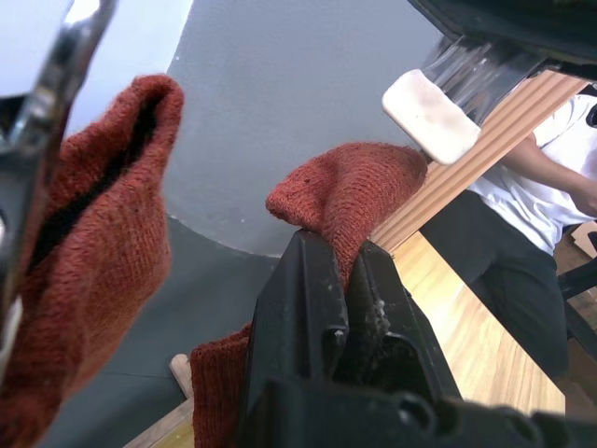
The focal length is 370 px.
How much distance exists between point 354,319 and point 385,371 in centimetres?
1.1

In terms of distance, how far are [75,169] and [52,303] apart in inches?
1.07

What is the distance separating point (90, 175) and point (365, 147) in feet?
0.22

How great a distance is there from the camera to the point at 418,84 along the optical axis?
9.8 centimetres

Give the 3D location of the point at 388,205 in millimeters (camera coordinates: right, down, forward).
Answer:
(23, -5, 90)

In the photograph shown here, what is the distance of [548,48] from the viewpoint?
86 millimetres

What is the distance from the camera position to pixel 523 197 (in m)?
0.93

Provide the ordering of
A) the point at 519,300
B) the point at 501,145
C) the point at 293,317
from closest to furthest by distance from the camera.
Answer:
the point at 293,317, the point at 501,145, the point at 519,300

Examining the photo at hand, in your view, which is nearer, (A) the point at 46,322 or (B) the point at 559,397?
(A) the point at 46,322

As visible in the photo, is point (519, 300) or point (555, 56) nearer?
point (555, 56)

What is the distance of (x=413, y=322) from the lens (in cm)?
6.6

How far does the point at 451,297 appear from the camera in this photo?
0.43 metres

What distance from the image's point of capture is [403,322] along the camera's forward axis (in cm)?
6.5

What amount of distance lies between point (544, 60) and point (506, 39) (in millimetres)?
11

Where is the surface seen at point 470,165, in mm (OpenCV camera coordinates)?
(175, -61, 361)

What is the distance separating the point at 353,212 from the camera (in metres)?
0.08

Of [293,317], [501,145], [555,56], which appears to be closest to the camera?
[293,317]

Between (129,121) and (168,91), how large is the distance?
12 mm

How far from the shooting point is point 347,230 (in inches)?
3.14

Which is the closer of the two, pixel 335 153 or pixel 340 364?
pixel 340 364

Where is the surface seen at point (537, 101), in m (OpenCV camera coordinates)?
(0.214, -0.111, 0.316)

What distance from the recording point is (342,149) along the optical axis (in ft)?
0.34

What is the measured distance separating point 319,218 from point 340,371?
3.4 cm
